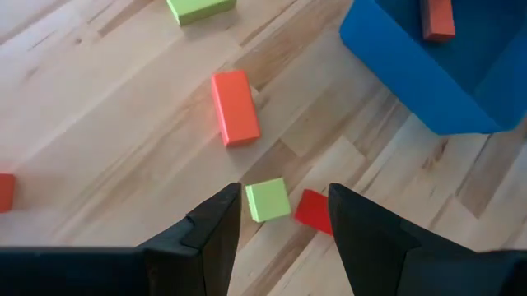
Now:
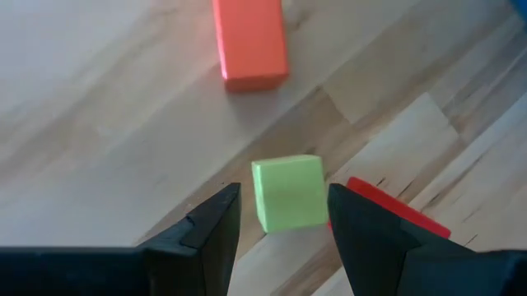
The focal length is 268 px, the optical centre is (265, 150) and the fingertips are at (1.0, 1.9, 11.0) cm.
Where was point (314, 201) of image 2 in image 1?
[283, 201]
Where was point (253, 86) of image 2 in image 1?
[241, 143]
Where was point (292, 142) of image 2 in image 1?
[267, 172]
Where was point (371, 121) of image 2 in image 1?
[312, 154]
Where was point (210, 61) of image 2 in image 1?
[214, 132]
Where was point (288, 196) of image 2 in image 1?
[268, 200]
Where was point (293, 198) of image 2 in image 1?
[271, 201]
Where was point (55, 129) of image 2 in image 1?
[129, 179]
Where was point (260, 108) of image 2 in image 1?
[246, 155]
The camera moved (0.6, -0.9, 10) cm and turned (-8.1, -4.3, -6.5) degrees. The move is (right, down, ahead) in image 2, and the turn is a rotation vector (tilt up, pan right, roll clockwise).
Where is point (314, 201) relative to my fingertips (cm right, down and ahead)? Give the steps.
Match in image 1: (283, 201)
Lens distortion: small
With the camera's turn undone = (283, 201) rotated by (8.1, 4.3, 6.5) degrees = (299, 166)
Parallax in y = 166 - 201 = -35 px
Pixels from centre = 166 - 150 = 16 px
Depth = (focal length * move down - pixels from centre * move ahead) / parallax = (268 * (-0.9) - 16 * 10) / (-35) = (-241.2 - 160) / (-35) = -401.2 / (-35) = 11.5 cm
Right of the camera = (x - centre x) * depth / focal length = (314 - 265) * 11.5 / 268 = 2.1 cm
Down from the camera = (y - centre y) * depth / focal length = (201 - 150) * 11.5 / 268 = 2.2 cm
From the fingertips = (right, down, depth) - fingertips = (2.1, 2.2, 11.5) - (1.0, 1.9, 11.0) = (1.1, 0.3, 0.5) cm
Would the fingertips close on that exact spot? yes
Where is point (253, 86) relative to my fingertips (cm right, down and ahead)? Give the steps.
Match in image 1: (241, 143)
Lens distortion: small
With the camera's turn undone = (241, 143) rotated by (8.1, 4.3, 6.5) degrees = (264, 103)
Parallax in y = 103 - 86 = 17 px
Pixels from centre = 103 - 150 = -47 px
Depth = (focal length * move down - pixels from centre * move ahead) / parallax = (268 * (-0.9) - (-47) * 10) / 17 = (-241.2 - (-470)) / 17 = 228.8 / 17 = 13.5 cm
Right of the camera = (x - centre x) * depth / focal length = (253 - 265) * 13.5 / 268 = -0.6 cm
Down from the camera = (y - centre y) * depth / focal length = (86 - 150) * 13.5 / 268 = -3.2 cm
From the fingertips = (right, down, depth) - fingertips = (-0.6, -3.2, 13.5) - (1.0, 1.9, 11.0) = (-1.6, -5.1, 2.5) cm
Would the fingertips close on that exact spot? no
